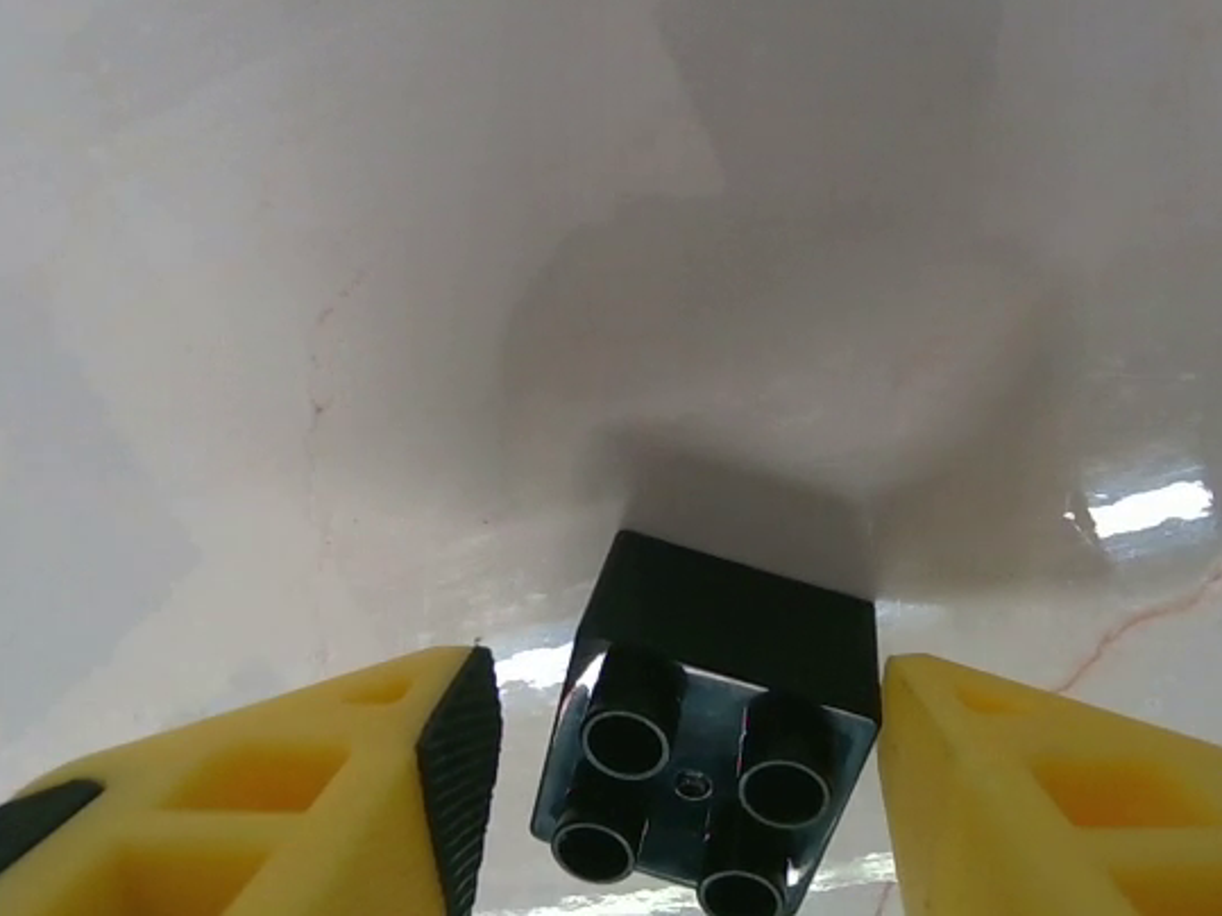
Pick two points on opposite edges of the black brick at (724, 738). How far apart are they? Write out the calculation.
Real size ≈ 3.1 cm
Edge pixels: (563, 692), (858, 776)
Size in pixels = √((858 - 563)² + (776 - 692)²) = 307 px
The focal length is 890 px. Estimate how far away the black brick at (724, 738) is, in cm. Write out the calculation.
Depth = focal length × real size / size in pixels = 890 × 3.1 / 307 = 9.0 cm
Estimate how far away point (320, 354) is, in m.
0.102
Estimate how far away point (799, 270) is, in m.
0.089
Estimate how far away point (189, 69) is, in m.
0.092
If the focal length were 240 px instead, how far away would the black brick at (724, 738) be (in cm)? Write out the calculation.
Depth = focal length × real size / size in pixels = 240 × 3.1 / 307 = 2.4 cm
